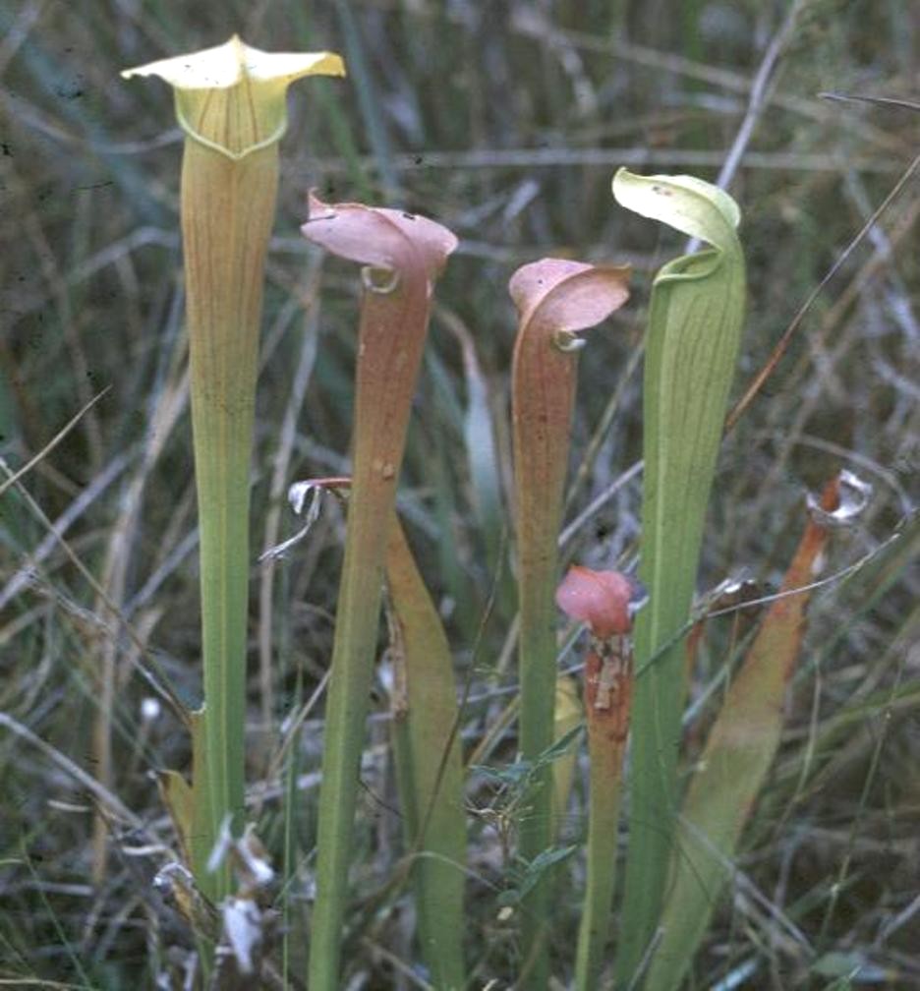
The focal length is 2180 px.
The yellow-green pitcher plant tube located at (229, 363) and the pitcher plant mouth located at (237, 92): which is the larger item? The yellow-green pitcher plant tube.
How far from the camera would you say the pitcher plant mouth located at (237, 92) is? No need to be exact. 1.2 meters.
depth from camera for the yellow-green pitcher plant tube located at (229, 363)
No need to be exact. 1.3 meters.
